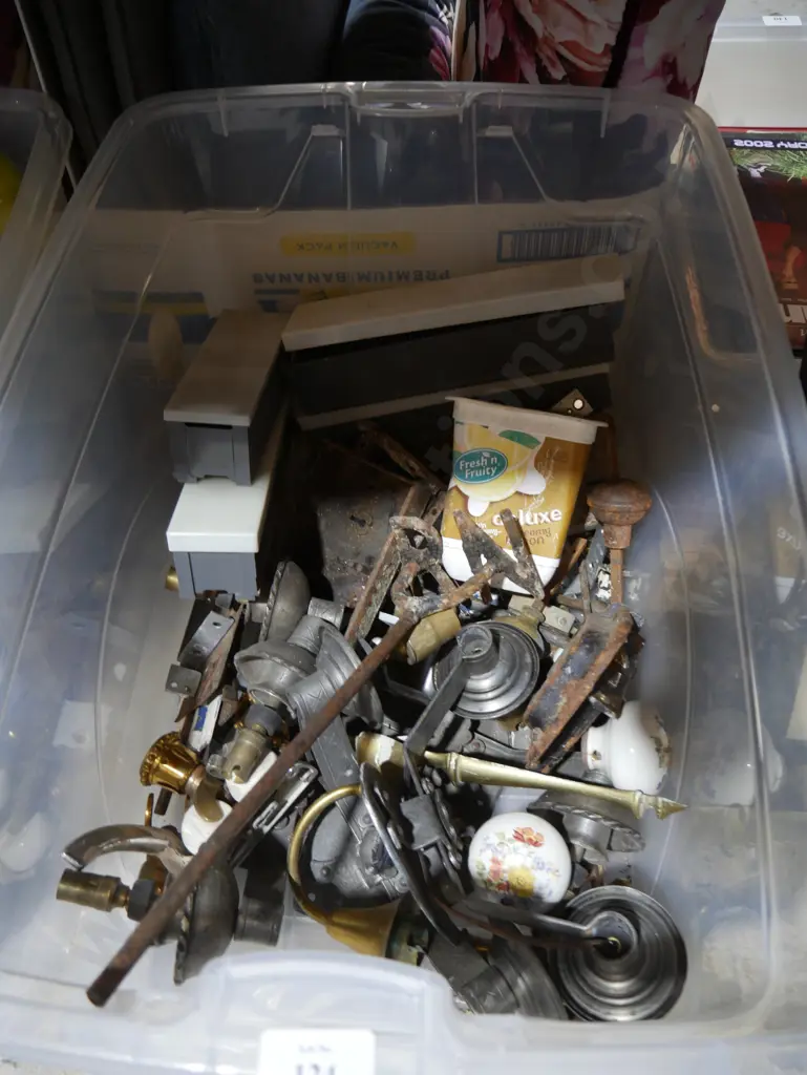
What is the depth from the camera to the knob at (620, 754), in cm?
50.5
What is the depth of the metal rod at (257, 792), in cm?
44.7
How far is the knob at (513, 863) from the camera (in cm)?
48.3
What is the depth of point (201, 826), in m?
0.47
